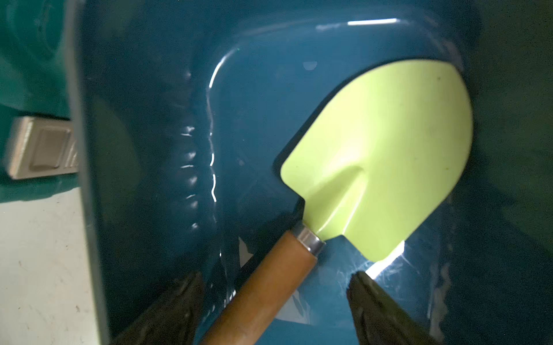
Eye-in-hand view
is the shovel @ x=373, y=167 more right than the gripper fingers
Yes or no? Yes.
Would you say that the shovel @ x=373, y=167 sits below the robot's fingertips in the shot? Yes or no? No.
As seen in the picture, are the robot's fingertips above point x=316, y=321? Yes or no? Yes.
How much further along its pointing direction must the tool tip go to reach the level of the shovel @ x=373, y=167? About 2.9 cm.
